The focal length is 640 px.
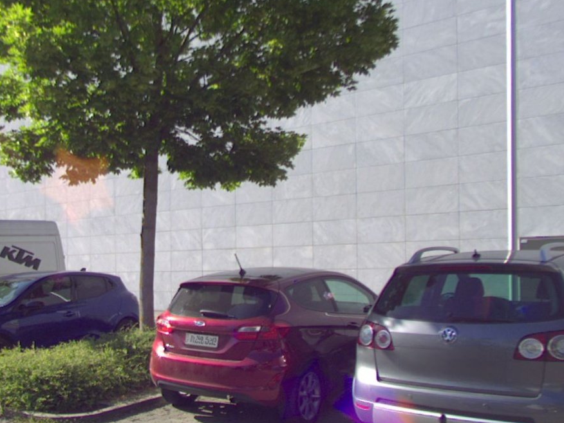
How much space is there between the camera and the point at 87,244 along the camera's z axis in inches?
808

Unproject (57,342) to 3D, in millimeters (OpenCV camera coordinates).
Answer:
(-2600, 1487, 7121)

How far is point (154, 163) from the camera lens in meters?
8.29

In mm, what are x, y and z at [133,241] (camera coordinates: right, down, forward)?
(-4583, 877, 19598)

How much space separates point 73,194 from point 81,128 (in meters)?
14.7

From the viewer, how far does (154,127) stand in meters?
7.43

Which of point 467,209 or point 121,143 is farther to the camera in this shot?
point 467,209

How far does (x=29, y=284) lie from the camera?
860 cm

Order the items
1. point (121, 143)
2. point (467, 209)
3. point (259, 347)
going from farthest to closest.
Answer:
point (467, 209), point (121, 143), point (259, 347)

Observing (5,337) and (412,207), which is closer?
(5,337)

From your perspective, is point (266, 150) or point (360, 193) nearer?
point (266, 150)

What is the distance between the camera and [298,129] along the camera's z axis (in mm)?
9882

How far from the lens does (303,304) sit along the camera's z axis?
6.28 m

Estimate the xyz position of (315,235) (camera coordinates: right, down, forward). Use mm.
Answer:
(797, 612, 16714)

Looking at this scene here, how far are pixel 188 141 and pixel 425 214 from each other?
8126 mm

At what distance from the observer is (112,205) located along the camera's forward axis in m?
20.2

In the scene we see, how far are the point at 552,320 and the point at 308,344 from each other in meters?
2.11

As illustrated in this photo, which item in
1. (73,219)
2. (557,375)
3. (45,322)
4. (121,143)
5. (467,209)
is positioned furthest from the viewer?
(73,219)

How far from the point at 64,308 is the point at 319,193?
8925 mm

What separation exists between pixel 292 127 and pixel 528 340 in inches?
228

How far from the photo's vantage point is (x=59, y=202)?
2142 cm

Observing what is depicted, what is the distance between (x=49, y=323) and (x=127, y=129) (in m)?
2.92

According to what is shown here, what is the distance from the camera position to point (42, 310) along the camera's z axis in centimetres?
854
